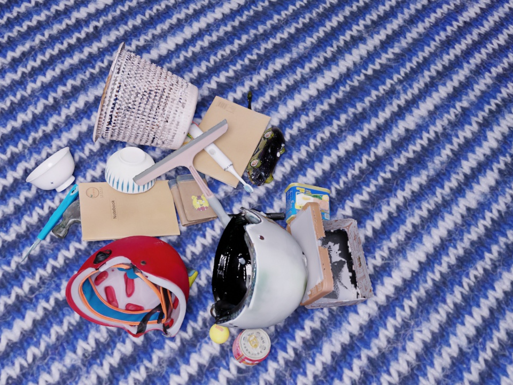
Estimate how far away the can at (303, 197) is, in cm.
110.5
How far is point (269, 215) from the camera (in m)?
1.104
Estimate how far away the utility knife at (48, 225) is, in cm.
107.1
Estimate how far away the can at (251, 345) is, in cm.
95.8
